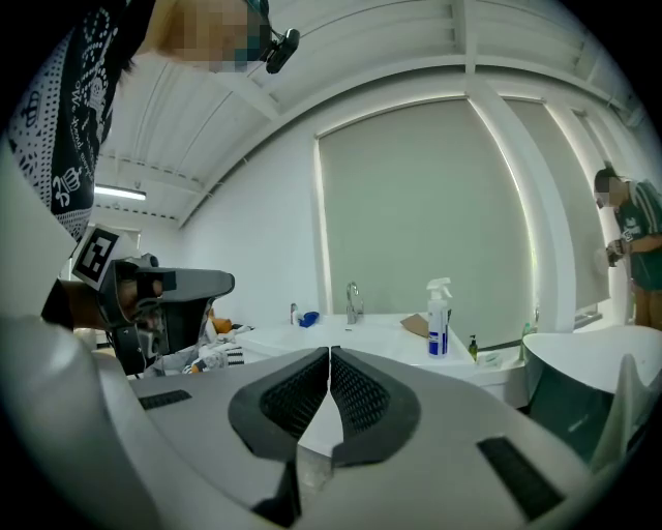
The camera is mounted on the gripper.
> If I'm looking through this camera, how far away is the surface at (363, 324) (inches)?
~34.5 inches
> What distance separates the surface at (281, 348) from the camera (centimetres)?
~57.2 centimetres
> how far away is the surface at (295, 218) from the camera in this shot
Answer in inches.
~48.8 inches
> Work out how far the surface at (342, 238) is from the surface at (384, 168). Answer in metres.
~0.678 metres
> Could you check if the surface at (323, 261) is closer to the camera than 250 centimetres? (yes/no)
Yes
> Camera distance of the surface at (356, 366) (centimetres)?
~8.1 centimetres
